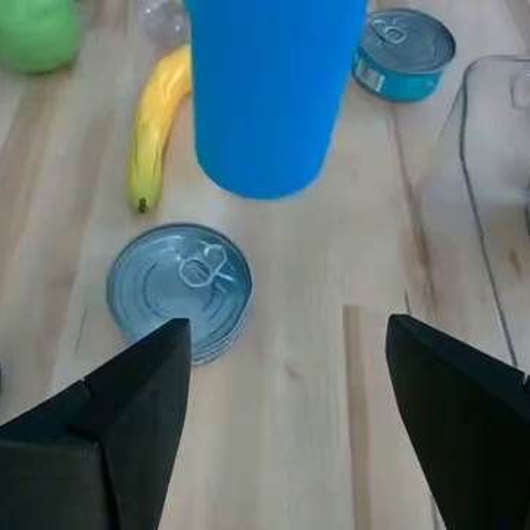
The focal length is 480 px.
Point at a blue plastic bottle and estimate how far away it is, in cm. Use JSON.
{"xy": [274, 46], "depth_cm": 17.2}
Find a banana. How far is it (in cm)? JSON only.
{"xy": [170, 81], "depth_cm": 36.0}
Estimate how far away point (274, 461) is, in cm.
26.8
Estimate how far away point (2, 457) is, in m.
0.039
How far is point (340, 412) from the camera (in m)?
0.284
